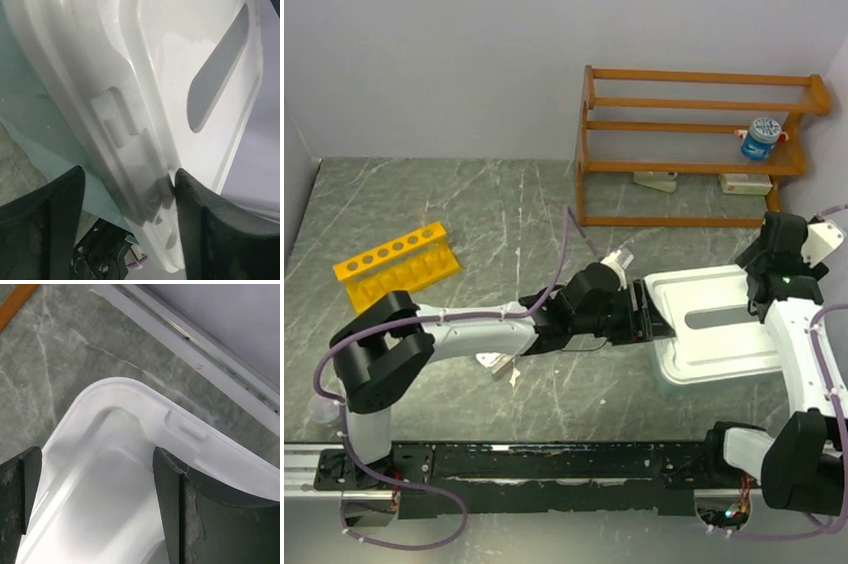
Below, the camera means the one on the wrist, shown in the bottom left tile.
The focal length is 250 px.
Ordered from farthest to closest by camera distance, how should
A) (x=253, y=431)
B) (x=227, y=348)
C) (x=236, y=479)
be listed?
(x=227, y=348) → (x=253, y=431) → (x=236, y=479)

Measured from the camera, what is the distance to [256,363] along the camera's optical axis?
324 mm

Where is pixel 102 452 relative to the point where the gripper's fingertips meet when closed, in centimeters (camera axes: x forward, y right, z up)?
(2.2, 0.0, -0.1)

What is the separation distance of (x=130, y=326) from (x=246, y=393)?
162 millimetres

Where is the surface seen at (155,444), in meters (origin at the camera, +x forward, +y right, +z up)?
(0.158, 0.008, -0.013)

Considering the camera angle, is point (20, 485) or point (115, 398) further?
point (115, 398)

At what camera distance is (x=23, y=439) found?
1.020ft

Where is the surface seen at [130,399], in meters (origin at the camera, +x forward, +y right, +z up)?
(0.155, -0.006, 0.015)

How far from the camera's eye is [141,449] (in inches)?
6.57

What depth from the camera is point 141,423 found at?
0.158 meters

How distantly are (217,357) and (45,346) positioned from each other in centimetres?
21.8

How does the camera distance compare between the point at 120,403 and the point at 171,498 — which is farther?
the point at 120,403

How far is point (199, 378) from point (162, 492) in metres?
0.209

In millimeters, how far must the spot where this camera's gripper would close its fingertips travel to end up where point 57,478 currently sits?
39

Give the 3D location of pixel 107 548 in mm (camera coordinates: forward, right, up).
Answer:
(174, -23, -86)

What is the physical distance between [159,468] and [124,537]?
7.3 centimetres

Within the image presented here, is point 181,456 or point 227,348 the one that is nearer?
point 181,456

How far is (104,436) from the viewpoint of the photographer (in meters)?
0.167

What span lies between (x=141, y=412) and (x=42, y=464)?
74 millimetres

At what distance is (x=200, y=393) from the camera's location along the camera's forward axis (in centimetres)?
30.5

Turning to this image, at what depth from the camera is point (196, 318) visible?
1.080 ft

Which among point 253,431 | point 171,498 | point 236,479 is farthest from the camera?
point 253,431

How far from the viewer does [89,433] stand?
162mm

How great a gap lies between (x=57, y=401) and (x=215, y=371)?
198 millimetres

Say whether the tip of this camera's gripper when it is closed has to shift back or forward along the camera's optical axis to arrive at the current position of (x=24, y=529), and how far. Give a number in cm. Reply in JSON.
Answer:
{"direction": "back", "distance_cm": 3.2}

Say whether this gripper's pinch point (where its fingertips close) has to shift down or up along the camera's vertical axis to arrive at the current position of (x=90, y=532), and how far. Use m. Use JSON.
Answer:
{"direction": "down", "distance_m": 0.058}

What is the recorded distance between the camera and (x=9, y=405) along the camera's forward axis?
1.031 feet
